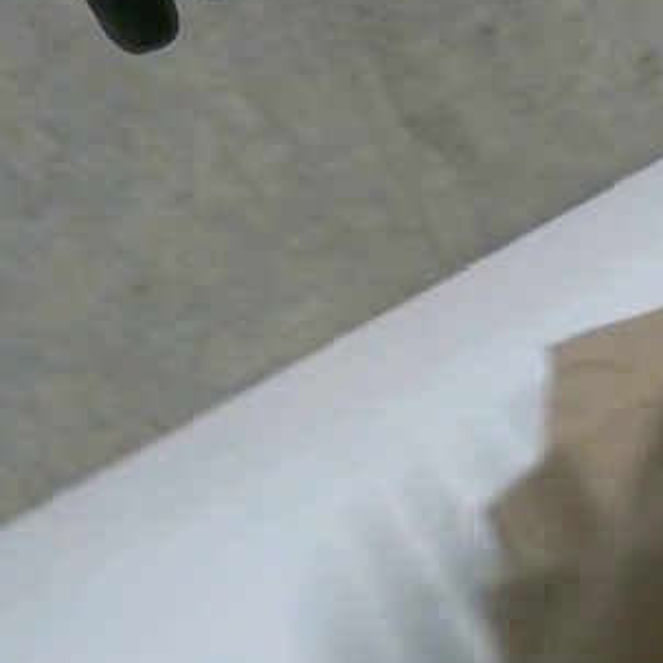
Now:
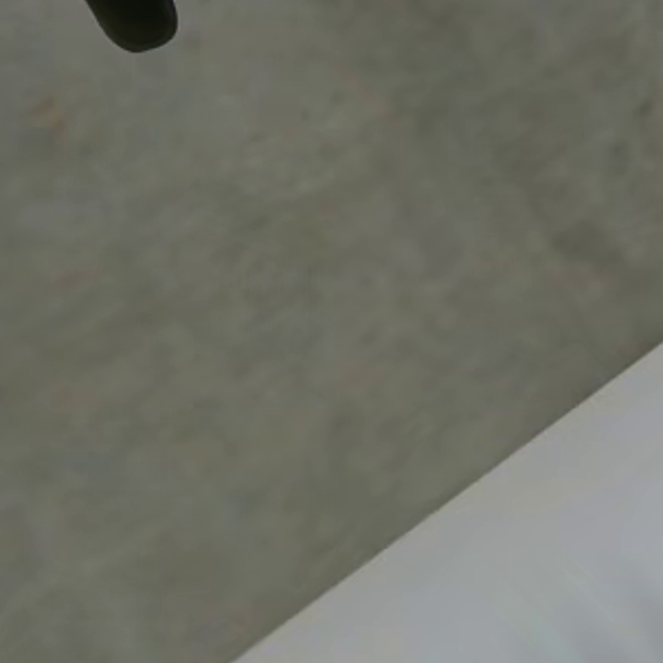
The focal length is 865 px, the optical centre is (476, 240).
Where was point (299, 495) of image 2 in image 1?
[83, 361]
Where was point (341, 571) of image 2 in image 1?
[122, 450]
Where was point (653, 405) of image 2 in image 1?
[483, 301]
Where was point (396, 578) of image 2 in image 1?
[178, 459]
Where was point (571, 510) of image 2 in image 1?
[376, 397]
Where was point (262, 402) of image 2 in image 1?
[49, 253]
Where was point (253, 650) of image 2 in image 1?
[8, 527]
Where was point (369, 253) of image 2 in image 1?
[195, 102]
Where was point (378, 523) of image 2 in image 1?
[171, 402]
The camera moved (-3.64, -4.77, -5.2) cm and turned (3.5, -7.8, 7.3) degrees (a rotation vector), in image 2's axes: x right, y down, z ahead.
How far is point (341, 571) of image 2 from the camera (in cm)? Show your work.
Match in image 1: (122, 450)
Lens distortion: small
Corrected for the turn = (122, 450) rotated by (-3.5, 7.8, -7.3) degrees = (279, 532)
Shift in x = 279 − 341 = -62 px
Pixels from centre = 279 − 476 = -197 px
Depth = (focal length × move right − pixels from centre × move ahead) / shift = (865 × (-3.64) − (-197) × (-5.2)) / (-62) = (-3148.6 − 1024.4) / (-62) = -4173 / (-62) = 67.3 cm
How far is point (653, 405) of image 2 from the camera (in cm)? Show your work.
Match in image 1: (483, 301)
Lens distortion: small
Corrected for the turn = (483, 301) rotated by (-3.5, 7.8, -7.3) degrees = (613, 346)
Shift in y = 346 − 405 = -59 px
Pixels from centre = 346 − 240 = 106 px
Depth = (focal length × move down − pixels from centre × move ahead) / shift = (865 × (-4.77) − 106 × (-5.2)) / (-59) = (-4126.05 − (-551.2)) / (-59) = -3574.85 / (-59) = 60.6 cm
